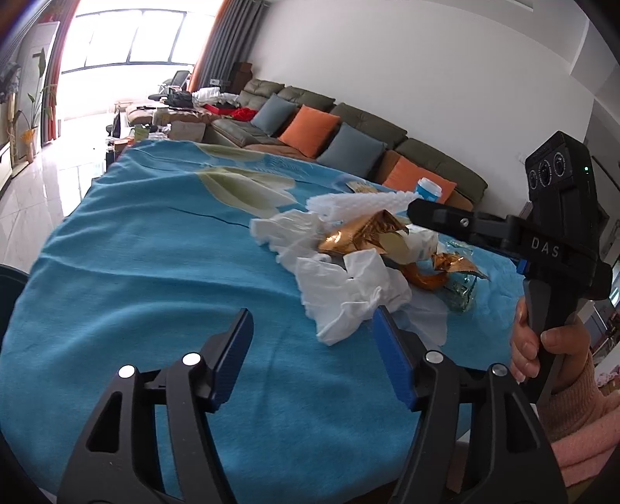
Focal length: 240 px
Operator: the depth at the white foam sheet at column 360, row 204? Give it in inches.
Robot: 8.7 inches.
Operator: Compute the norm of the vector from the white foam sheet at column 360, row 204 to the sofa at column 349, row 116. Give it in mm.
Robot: 1727 millimetres
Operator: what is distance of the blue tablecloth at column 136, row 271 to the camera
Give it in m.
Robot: It's roughly 0.131 metres from the lens.
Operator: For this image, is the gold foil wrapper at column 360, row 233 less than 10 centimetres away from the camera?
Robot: no
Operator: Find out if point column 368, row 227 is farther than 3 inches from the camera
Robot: yes
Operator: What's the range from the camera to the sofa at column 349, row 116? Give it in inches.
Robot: It's about 64.0 inches away.
